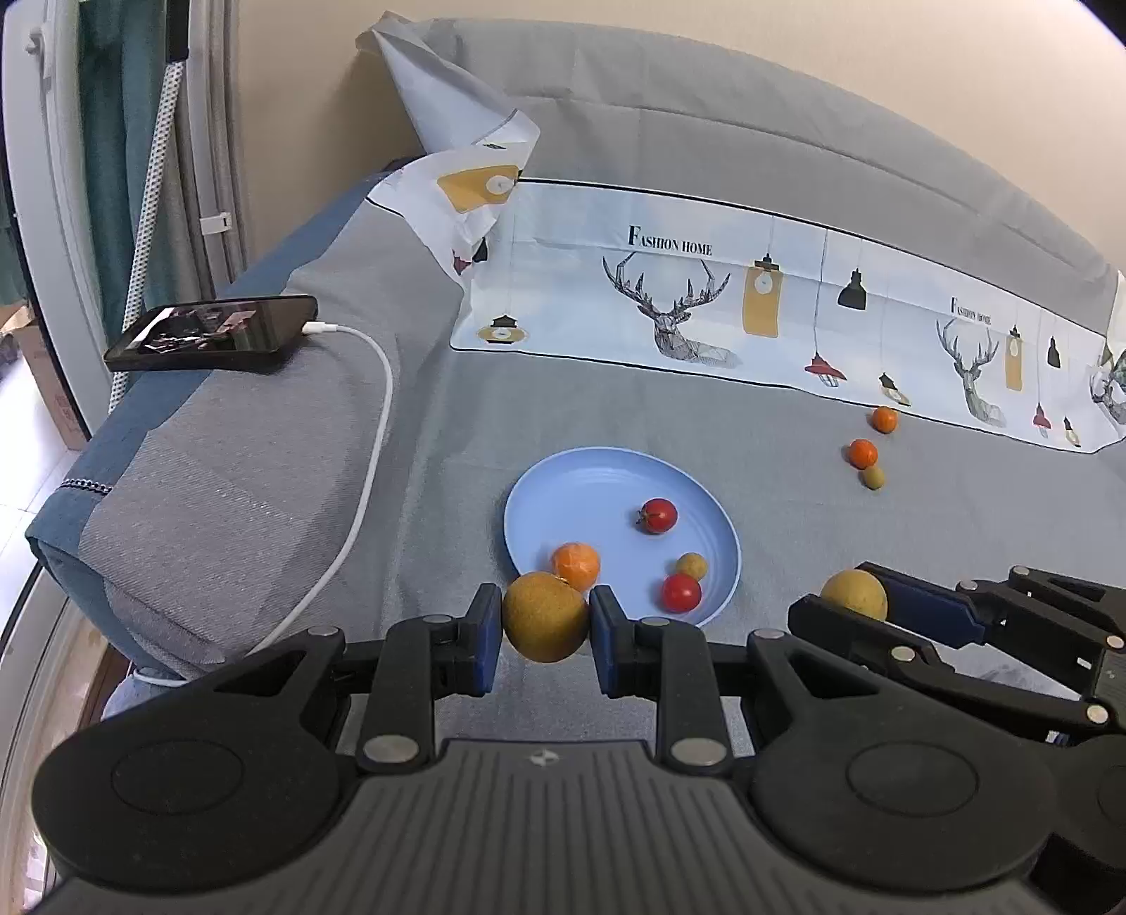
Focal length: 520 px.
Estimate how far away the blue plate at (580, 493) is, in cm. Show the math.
Physical span ≈ 20.0 cm
Opposite edges: (515, 486), (739, 576)
Span in the image = √((739 − 515)² + (576 − 486)²) = 241 px
Distance from the camera = focal length × physical span ÷ span in the image = 520 × 20.0 ÷ 241 = 43.2 cm
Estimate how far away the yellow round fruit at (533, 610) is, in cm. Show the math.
Physical span ≈ 2.4 cm
Opposite edges: (508, 590), (579, 646)
Span in the image = √((579 − 508)² + (646 − 590)²) = 90 px
Distance from the camera = focal length × physical span ÷ span in the image = 520 × 2.4 ÷ 90 = 13.9 cm
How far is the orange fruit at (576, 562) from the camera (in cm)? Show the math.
Physical span ≈ 3.6 cm
Opposite edges: (557, 548), (597, 578)
Span in the image = √((597 − 557)² + (578 − 548)²) = 50 px
Distance from the camera = focal length × physical span ÷ span in the image = 520 × 3.6 ÷ 50 = 37.4 cm
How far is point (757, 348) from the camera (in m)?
0.712
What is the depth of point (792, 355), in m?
0.716
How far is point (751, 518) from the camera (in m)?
0.478
